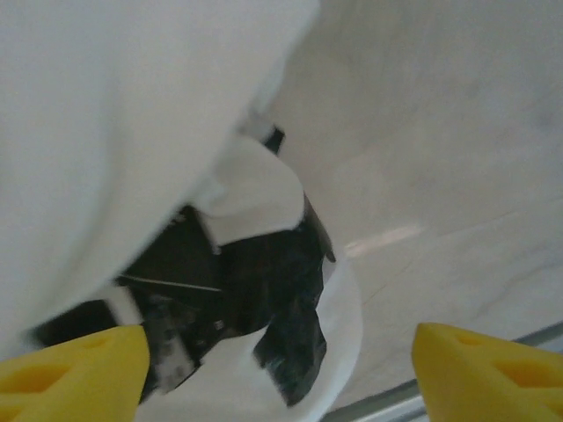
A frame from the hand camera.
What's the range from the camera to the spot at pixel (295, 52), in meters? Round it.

Roughly 0.18 m.

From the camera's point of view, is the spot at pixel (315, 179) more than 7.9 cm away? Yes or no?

Yes.

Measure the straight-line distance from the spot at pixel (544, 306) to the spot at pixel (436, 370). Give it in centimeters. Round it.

Roughly 21 cm.

